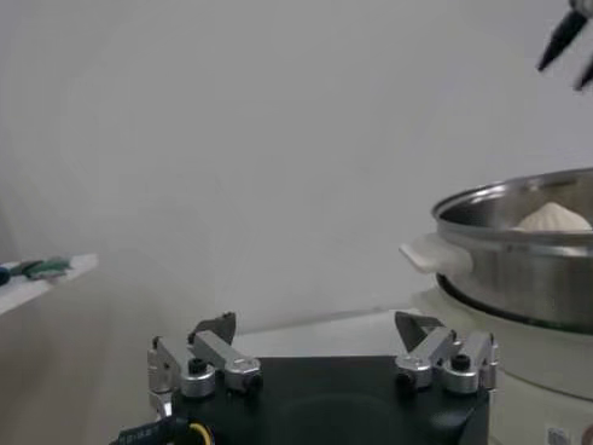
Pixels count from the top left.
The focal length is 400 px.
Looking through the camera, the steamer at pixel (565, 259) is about 26 cm away.
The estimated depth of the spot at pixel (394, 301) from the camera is 71 cm.
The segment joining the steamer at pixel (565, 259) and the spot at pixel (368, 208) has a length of 43 cm.
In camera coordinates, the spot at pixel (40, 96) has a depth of 68 cm.
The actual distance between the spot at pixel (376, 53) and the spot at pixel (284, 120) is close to 18 cm.
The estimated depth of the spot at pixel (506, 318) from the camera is 30 cm.
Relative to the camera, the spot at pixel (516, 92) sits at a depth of 64 cm.
